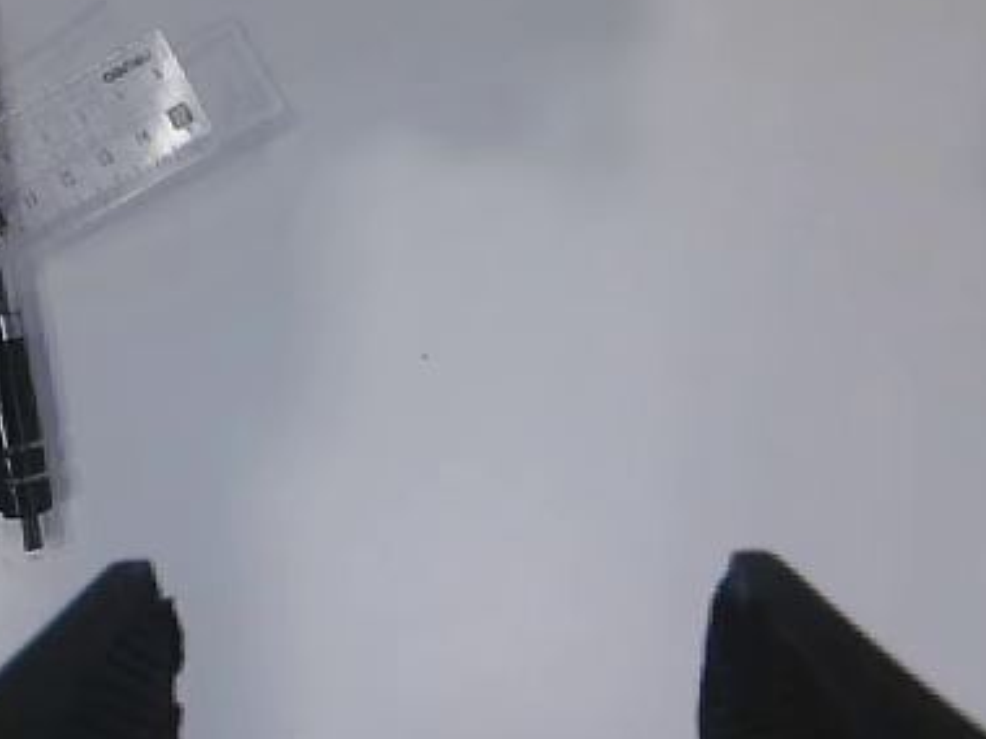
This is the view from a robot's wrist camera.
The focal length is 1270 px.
Question: Teleop check — nudging the hand 30 centimetres forward, would it still be short of the ruler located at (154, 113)? Yes or no?
Answer: No.

Question: Does the end effector need a leftward or rightward shift to align with the ruler?
Answer: Left.

